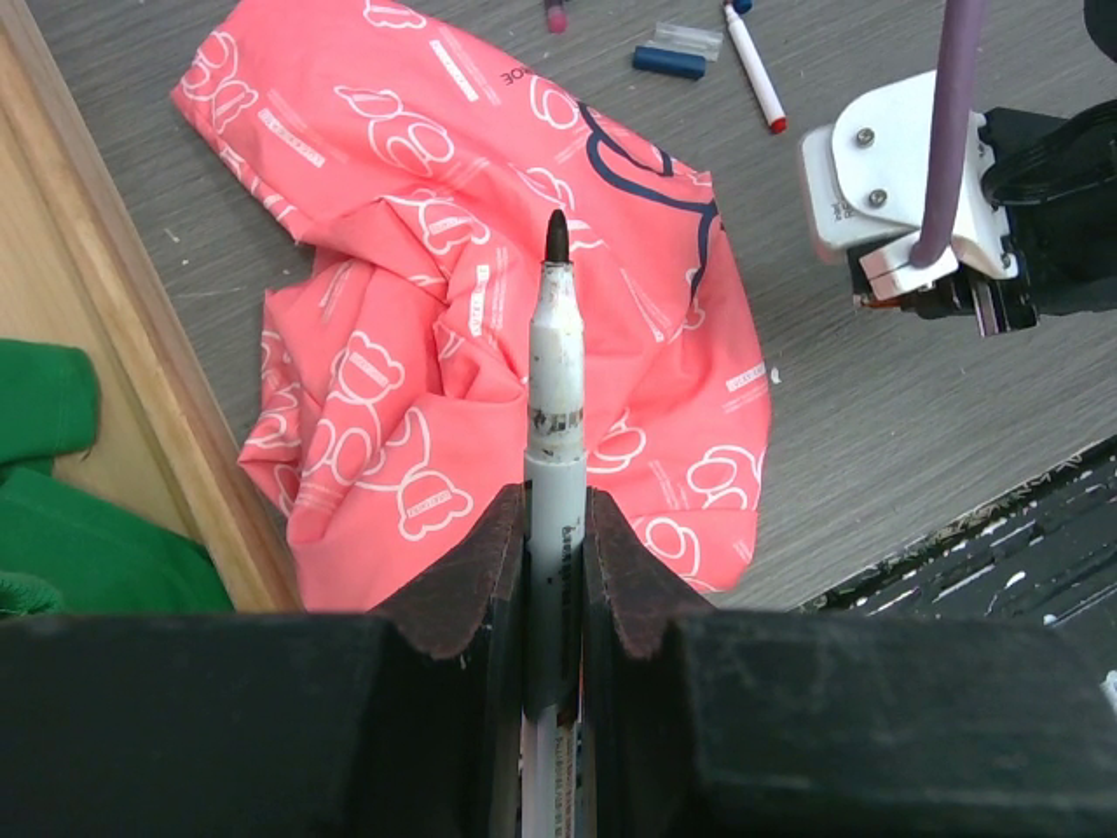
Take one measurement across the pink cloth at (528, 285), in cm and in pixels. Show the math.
Real size ~ 25.1 cm
Endpoints: (264, 336), (730, 248)
Size in pixels = sqrt((730 - 264)**2 + (336 - 248)**2) = 474 px
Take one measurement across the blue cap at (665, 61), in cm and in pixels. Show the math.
Real size ~ 4.1 cm
Endpoints: (634, 56), (705, 69)
Size in pixels = sqrt((705 - 634)**2 + (69 - 56)**2) = 72 px
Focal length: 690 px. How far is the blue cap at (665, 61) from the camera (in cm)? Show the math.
Distance from the camera = focal length * real size / size in pixels = 690 * 4.1 / 72 = 39.3 cm
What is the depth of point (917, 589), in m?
0.367
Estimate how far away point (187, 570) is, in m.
0.330
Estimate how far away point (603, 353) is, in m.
0.320
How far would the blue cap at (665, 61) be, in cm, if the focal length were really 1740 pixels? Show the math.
Distance from the camera = focal length * real size / size in pixels = 1740 * 4.1 / 72 = 99.1 cm
